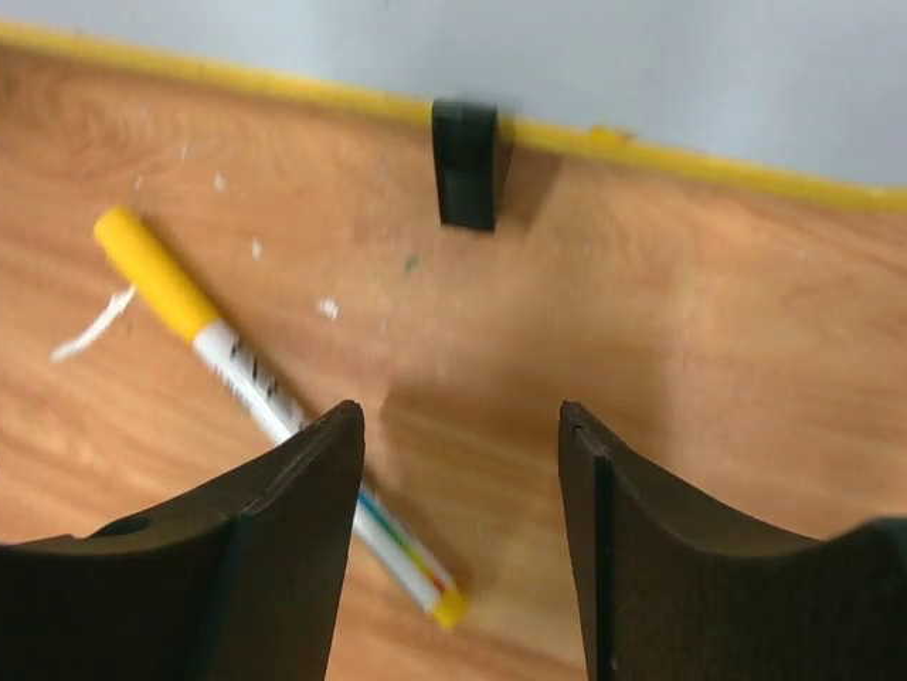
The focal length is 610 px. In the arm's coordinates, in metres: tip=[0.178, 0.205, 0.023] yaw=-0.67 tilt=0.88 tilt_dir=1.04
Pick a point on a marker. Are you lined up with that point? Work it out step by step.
Marker: at (209, 334)
Going straight down, the gripper lands at: (467, 412)
Error right in the image ≈ -0.068 m
Error up in the image ≈ 0.020 m
Image right, in the arm's axes = (cos(yaw), sin(yaw)) = (cos(-0.67), sin(-0.67)) = (0.784, -0.621)
Image up, in the arm's axes = (-sin(yaw), cos(yaw)) = (0.621, 0.784)
Move = error right * image right + error up * image up = -0.068 * (0.784, -0.621) + 0.020 * (0.621, 0.784) = (-0.041, 0.058) m
Target = tip + move = (0.178, 0.205) + (-0.041, 0.058) = (0.137, 0.263) m
Distance to move = sqrt((-0.041)^2 + 0.058^2) = 0.071 m
Lined up (within 0.02 m)? 0.071 >= 0.02, so no
